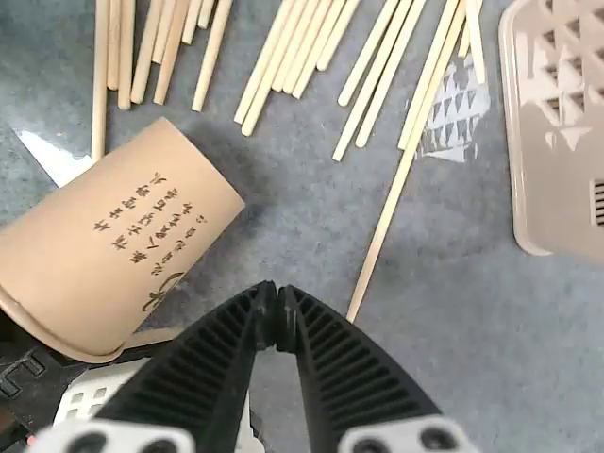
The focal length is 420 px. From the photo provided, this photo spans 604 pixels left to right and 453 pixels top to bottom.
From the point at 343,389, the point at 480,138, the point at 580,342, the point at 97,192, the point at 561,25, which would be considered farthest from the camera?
the point at 580,342

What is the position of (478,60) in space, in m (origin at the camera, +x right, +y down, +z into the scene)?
(0.092, -0.091, 0.235)

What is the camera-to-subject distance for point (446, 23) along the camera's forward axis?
23.0 centimetres

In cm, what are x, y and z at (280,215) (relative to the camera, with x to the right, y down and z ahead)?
(-1.7, -0.6, 23.2)

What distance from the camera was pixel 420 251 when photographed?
0.25m

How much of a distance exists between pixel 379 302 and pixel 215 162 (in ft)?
0.40

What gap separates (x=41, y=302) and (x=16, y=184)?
0.298ft

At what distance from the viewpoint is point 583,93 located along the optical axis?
19.0cm

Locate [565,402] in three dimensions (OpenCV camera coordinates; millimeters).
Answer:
(167, 115, 280)

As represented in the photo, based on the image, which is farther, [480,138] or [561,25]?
[480,138]

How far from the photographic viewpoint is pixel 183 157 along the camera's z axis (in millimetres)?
168

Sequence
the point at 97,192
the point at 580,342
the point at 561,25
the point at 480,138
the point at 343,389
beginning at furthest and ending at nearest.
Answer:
1. the point at 580,342
2. the point at 480,138
3. the point at 561,25
4. the point at 97,192
5. the point at 343,389

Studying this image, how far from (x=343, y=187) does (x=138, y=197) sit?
112 millimetres

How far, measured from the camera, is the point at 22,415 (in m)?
0.22

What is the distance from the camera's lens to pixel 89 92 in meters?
0.21

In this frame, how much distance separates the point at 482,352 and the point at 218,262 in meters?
0.17

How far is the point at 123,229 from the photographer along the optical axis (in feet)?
0.52

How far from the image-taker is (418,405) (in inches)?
3.31

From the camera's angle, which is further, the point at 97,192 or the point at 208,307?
the point at 208,307

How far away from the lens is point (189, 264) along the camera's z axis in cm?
18.3

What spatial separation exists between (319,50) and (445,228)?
0.401 ft

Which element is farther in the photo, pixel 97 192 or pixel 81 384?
pixel 81 384

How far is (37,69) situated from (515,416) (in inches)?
13.24
